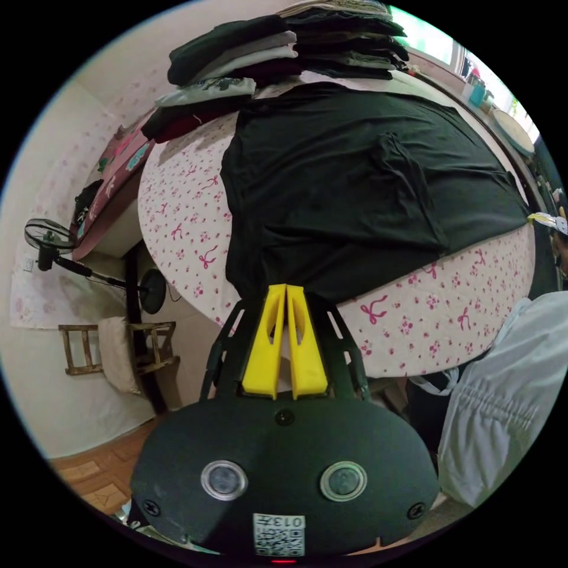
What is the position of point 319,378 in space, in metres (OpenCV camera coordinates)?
(0.014, 0.038, 0.062)

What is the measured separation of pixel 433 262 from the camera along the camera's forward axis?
0.513 feet

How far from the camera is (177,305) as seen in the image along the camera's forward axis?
44.08 inches

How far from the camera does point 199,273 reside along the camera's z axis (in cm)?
20.8

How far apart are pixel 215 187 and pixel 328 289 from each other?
0.230 m

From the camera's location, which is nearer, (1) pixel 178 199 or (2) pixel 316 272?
(2) pixel 316 272

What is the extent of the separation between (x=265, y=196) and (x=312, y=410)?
224mm

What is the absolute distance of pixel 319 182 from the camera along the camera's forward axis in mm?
185

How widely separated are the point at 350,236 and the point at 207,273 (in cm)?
18.1

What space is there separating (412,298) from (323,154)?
8.86 inches

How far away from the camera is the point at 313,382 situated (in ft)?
0.201

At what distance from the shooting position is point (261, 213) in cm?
19.6

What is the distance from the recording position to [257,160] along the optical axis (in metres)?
0.209

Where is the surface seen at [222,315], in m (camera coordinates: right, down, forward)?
(-0.078, 0.033, 0.195)

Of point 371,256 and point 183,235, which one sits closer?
point 371,256

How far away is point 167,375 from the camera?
1.088 metres

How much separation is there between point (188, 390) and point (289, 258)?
1.414m

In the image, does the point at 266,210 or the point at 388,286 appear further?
the point at 266,210

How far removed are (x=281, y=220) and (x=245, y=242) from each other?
0.170 feet

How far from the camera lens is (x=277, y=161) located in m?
0.202

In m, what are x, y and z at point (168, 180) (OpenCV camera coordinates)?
(-0.248, -0.227, 0.255)
